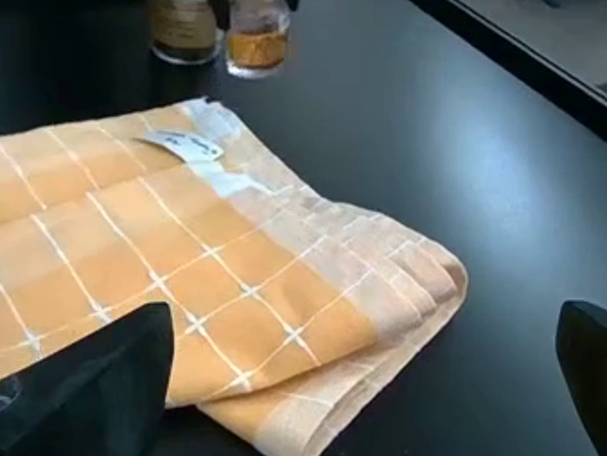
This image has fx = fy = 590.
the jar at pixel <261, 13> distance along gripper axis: 28cm
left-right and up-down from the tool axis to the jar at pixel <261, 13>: left 5cm, up 5cm
